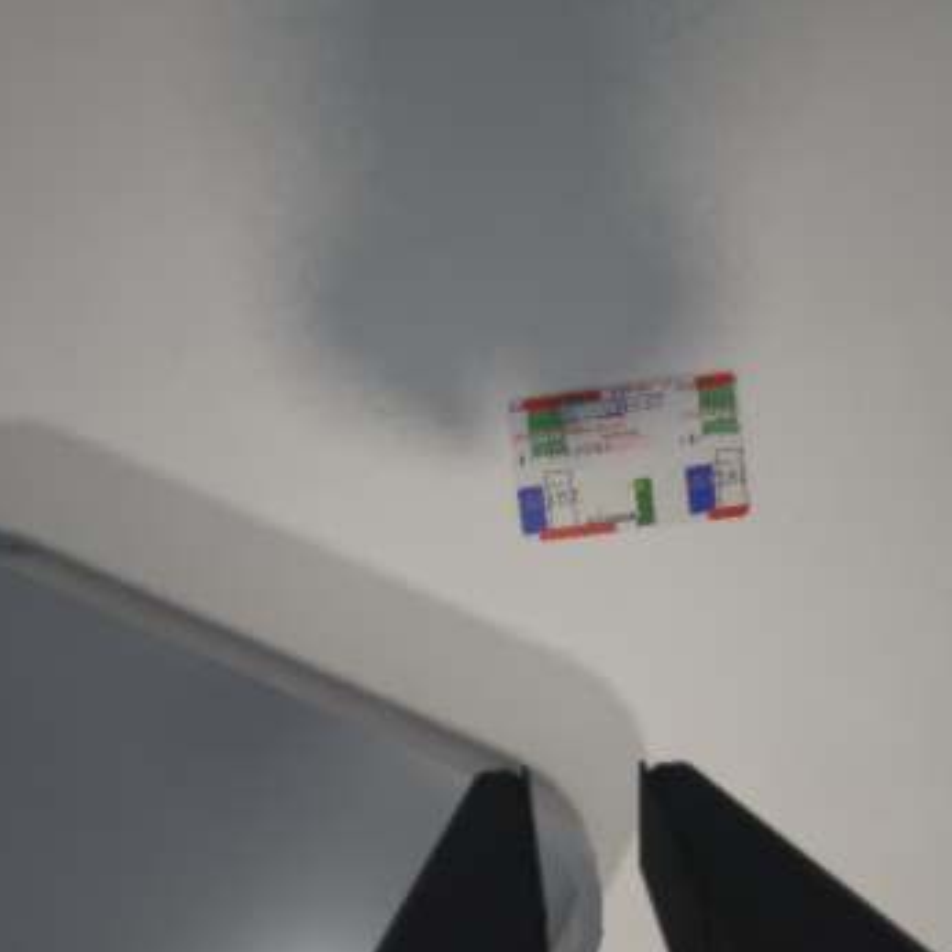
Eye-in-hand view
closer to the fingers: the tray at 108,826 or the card Looks like the card.
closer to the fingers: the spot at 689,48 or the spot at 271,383 Looks like the spot at 271,383.
